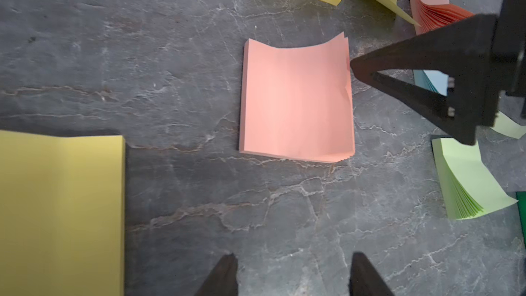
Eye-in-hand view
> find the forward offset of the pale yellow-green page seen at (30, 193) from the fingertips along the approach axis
1.7 cm
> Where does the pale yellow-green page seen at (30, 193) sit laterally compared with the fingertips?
left by 10.7 cm
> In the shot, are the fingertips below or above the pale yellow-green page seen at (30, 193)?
below
